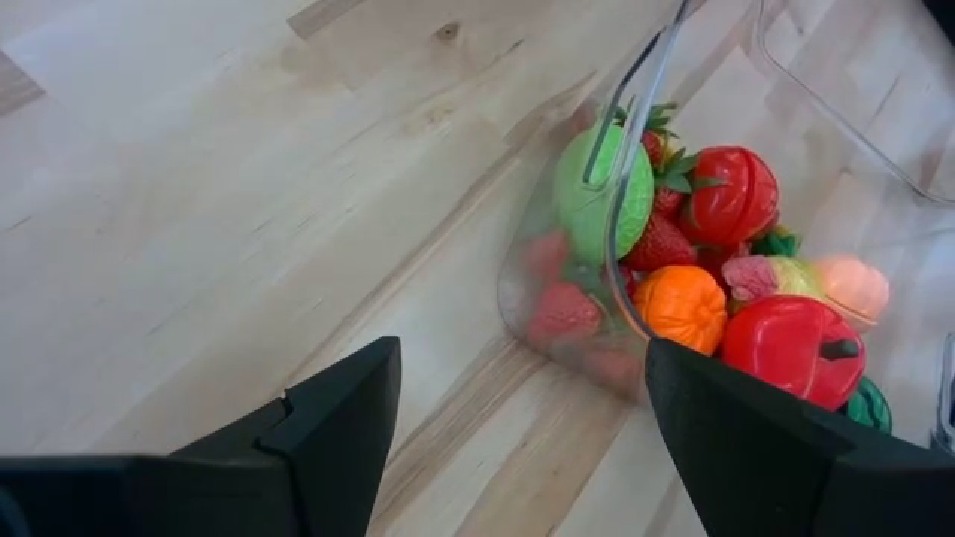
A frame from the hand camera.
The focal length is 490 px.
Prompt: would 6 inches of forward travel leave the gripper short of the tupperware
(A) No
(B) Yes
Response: B

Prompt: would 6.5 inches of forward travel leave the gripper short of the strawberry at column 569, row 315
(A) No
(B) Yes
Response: A

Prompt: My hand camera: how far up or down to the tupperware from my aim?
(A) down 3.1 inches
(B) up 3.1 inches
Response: B

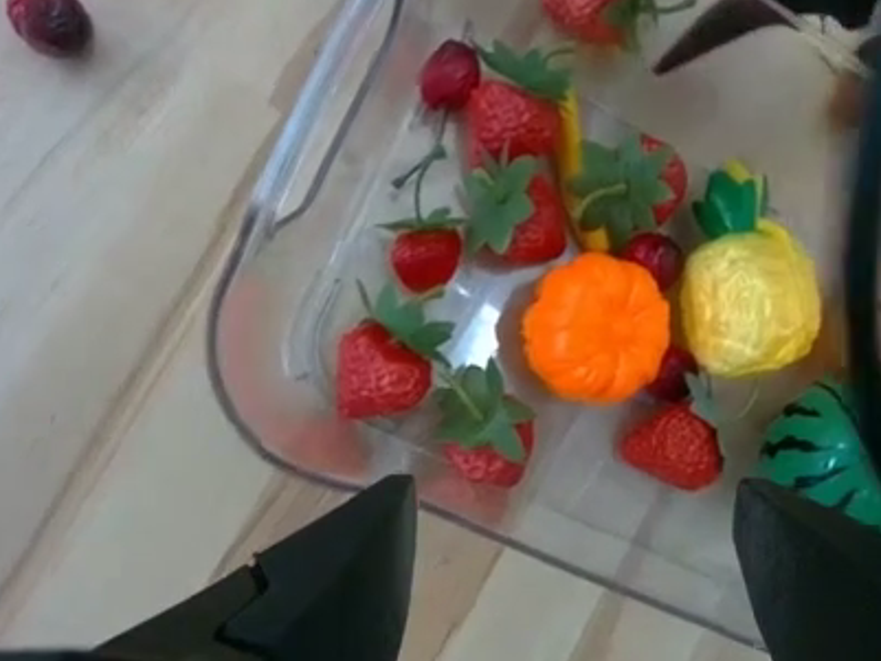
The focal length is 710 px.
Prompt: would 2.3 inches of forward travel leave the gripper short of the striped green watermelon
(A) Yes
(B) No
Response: A

